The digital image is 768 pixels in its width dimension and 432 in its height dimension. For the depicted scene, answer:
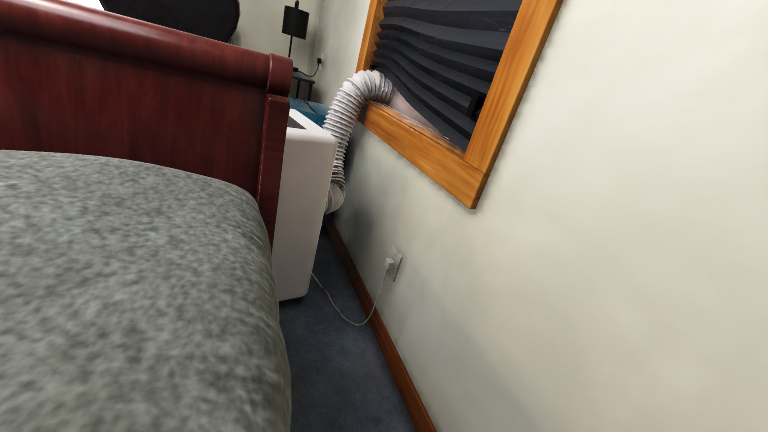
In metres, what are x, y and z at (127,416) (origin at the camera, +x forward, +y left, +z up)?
(0.226, 0.181, -0.142)

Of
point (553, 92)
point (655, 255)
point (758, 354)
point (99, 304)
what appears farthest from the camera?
point (553, 92)

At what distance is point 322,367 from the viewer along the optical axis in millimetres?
1070

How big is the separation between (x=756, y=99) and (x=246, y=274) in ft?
2.176

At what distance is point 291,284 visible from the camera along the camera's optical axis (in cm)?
122.7

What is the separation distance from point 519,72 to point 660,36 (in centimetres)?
24.2

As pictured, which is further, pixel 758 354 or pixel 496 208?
pixel 496 208

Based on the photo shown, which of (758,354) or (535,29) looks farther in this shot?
(535,29)

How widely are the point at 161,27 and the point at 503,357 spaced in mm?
990

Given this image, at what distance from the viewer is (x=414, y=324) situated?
1022 millimetres

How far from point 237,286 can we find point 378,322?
91.7 cm

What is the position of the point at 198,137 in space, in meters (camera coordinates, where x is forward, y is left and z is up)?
(0.742, 0.431, 0.182)

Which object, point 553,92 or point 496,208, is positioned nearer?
point 553,92

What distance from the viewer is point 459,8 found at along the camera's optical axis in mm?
923

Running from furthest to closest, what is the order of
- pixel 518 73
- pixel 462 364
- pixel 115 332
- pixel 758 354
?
pixel 462 364
pixel 518 73
pixel 758 354
pixel 115 332

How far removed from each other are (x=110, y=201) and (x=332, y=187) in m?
0.904

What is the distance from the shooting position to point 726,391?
0.392 m

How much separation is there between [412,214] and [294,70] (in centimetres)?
181.6

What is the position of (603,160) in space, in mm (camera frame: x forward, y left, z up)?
(535, -368, 93)

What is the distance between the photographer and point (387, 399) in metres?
1.029

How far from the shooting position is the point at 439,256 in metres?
0.925

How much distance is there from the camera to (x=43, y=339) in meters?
0.263

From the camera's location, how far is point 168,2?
50.35 inches
